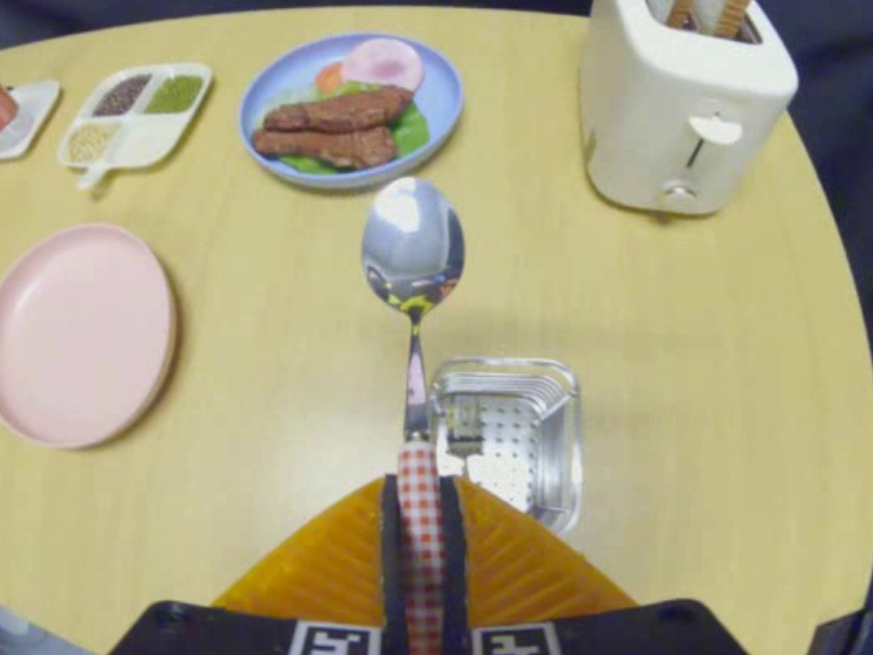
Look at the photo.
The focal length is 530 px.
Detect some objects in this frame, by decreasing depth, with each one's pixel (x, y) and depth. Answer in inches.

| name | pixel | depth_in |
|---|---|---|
| white divided sauce dish | [136, 138] | 18.7 |
| blue plate | [440, 95] | 18.5 |
| brown grilled meat | [364, 109] | 17.1 |
| brown grilled meat | [374, 146] | 16.5 |

